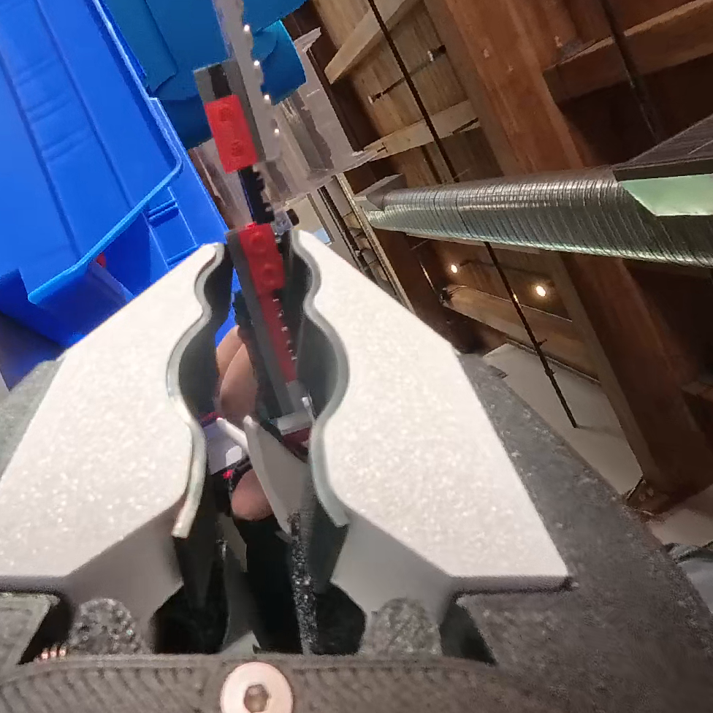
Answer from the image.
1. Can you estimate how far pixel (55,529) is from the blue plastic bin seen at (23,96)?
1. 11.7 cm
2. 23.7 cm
2
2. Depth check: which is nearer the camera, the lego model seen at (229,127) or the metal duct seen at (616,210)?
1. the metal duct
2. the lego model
2
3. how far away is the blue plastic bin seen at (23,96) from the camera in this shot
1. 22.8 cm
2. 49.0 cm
1
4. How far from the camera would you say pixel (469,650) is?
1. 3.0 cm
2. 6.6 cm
2
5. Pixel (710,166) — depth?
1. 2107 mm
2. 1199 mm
1
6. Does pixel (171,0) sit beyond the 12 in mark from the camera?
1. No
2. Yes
2
